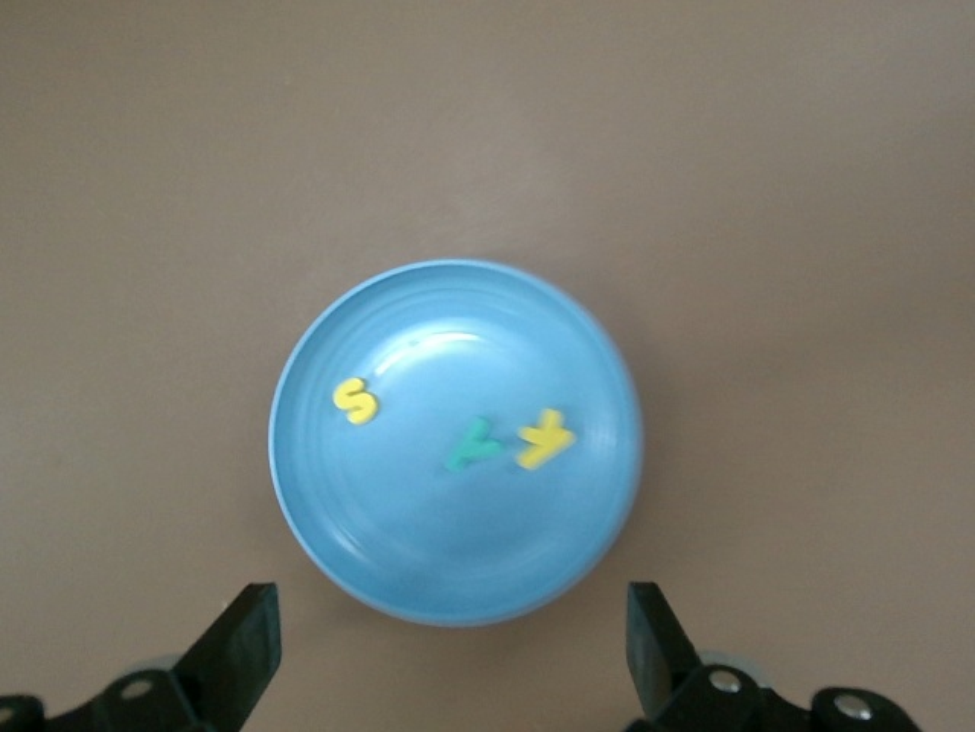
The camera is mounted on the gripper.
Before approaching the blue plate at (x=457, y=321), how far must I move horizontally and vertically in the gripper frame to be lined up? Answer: left by 9 millimetres / up by 76 millimetres
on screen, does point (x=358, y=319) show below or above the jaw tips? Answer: above
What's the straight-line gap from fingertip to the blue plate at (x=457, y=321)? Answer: 186 millimetres
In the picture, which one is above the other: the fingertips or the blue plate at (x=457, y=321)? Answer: the blue plate at (x=457, y=321)
